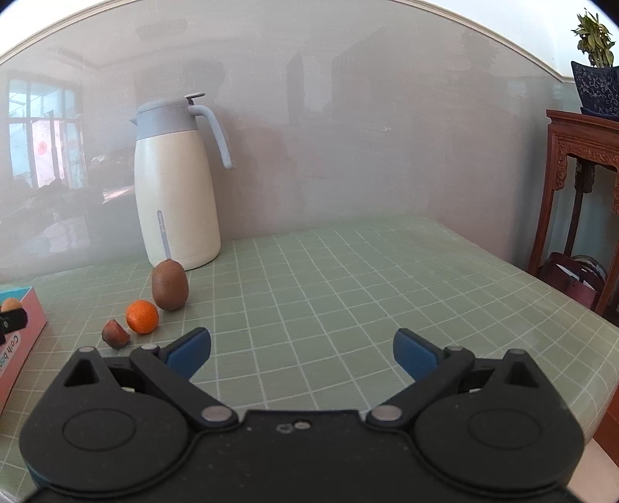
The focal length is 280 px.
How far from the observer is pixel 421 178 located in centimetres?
60.0

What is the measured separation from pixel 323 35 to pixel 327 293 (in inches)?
19.02

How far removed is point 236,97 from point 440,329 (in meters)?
0.481

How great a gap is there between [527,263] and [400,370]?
0.987 metres

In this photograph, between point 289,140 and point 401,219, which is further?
point 401,219

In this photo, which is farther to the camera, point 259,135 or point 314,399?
point 259,135

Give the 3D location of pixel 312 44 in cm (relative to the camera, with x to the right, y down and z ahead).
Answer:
(1.8, -41.5, 43.4)

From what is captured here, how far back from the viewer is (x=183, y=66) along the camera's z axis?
1.301 feet

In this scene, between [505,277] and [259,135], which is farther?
[259,135]

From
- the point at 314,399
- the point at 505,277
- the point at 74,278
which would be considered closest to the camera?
the point at 314,399

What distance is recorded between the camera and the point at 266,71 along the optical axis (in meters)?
0.438

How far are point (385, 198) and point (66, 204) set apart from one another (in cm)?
67.5

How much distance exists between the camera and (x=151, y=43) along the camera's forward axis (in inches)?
14.09

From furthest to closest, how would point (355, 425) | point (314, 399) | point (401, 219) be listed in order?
point (401, 219)
point (314, 399)
point (355, 425)

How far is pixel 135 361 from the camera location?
73 mm

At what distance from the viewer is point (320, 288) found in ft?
1.179

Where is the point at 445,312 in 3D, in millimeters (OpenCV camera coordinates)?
(162, 56, 294)

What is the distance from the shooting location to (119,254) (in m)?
0.494

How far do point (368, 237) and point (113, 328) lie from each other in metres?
0.425

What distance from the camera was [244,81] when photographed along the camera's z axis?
0.438 meters

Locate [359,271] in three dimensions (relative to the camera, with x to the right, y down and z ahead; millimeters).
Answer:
(79, 12, 396)

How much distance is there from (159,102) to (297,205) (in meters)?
0.318

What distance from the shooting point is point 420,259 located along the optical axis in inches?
16.53
